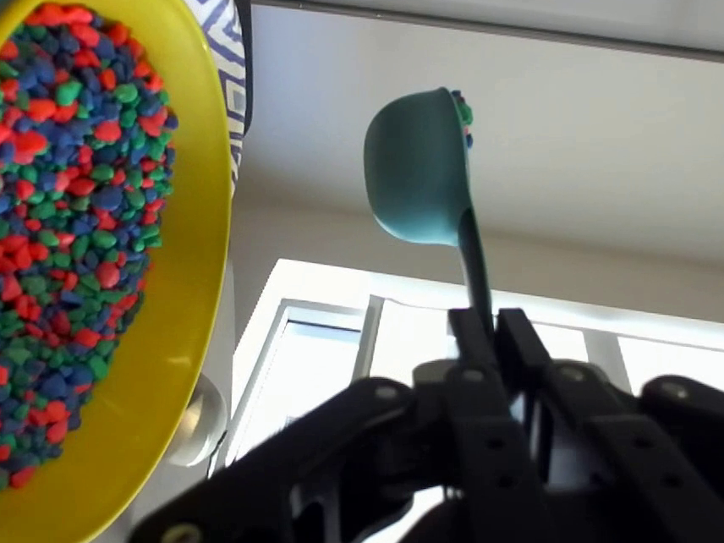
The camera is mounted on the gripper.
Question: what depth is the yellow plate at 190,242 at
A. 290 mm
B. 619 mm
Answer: A

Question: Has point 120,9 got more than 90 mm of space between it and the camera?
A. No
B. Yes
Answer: B

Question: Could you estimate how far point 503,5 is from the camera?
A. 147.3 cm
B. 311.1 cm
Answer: A

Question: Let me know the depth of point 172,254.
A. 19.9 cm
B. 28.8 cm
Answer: B

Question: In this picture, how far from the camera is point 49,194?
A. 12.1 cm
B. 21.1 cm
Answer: B

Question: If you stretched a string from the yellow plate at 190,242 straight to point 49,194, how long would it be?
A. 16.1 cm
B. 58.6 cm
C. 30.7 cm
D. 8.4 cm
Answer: D

